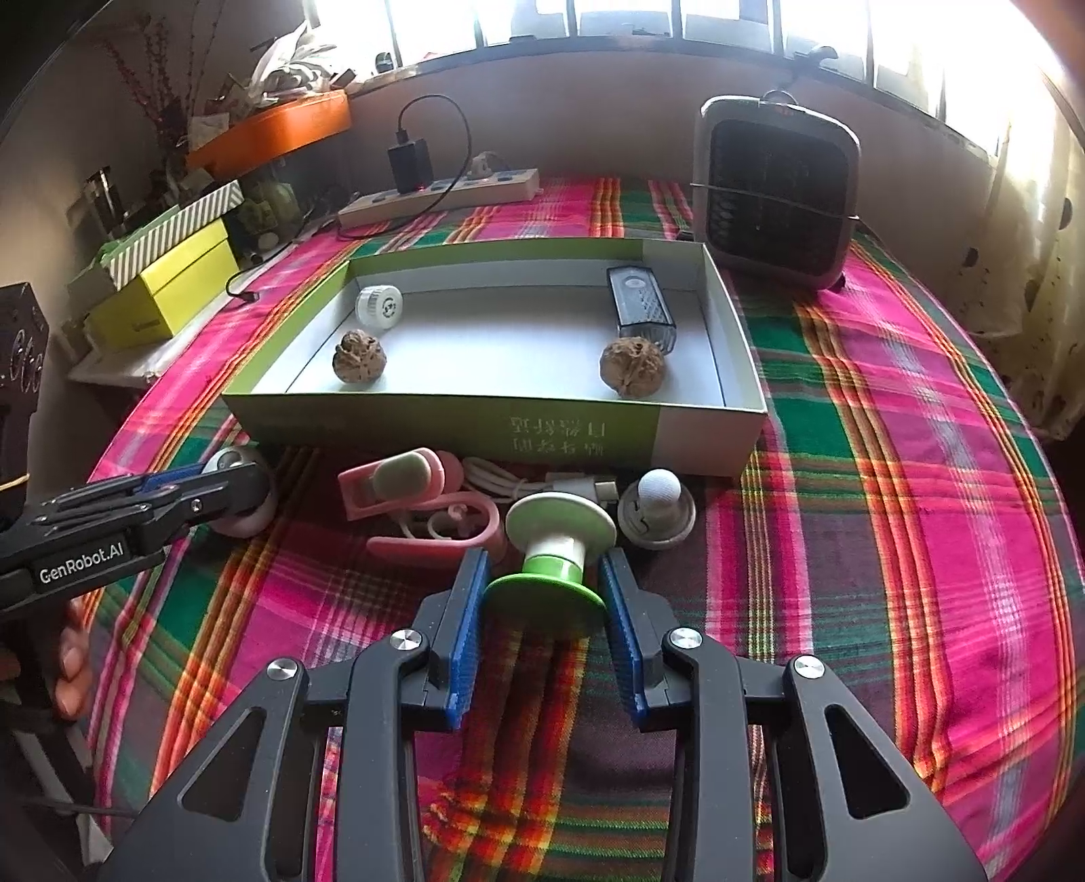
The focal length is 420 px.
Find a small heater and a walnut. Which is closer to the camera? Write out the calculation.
Small heater: pixel (774, 167), depth ≈ 18.3 cm
Walnut: pixel (630, 366), depth ≈ 16.2 cm
Comparison: 16.2 < 18.3
Closer to the camera: walnut
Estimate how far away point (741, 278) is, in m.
0.248
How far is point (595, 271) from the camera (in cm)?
23.6
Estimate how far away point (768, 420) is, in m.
0.165
